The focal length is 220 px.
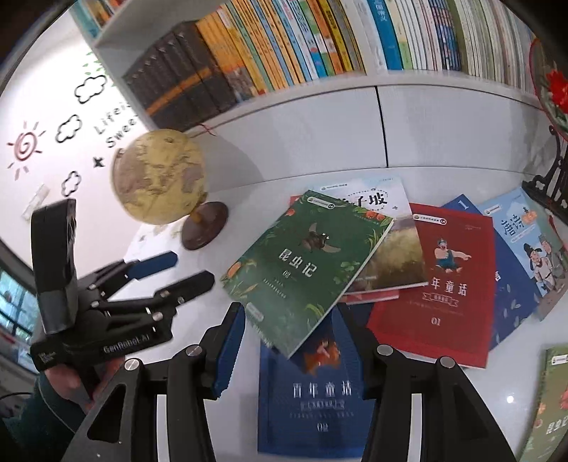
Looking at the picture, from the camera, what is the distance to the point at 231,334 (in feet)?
0.290

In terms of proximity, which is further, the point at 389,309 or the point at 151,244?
the point at 151,244

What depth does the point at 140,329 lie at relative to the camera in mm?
101

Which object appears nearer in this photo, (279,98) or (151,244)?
(279,98)

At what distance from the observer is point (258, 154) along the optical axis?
0.430 m

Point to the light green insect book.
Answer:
[549, 402]

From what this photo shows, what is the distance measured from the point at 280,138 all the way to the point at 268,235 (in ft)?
0.646

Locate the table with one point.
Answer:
(504, 387)

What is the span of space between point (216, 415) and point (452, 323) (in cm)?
32.9

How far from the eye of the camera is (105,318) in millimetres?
97

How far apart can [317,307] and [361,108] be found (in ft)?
1.060

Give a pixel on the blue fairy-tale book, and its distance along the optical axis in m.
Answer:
(316, 402), 0.209 m

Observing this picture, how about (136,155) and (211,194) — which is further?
(211,194)

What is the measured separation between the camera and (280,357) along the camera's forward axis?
25.6 cm

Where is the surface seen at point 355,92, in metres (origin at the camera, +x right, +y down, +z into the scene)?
(0.112, -0.259, 0.274)

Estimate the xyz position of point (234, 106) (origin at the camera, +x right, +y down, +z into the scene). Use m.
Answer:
(-0.104, -0.291, 0.358)

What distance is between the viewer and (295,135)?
1.234 feet

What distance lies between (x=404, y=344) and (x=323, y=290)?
11.7cm

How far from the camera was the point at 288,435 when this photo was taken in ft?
0.632

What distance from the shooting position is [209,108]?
14.04 inches
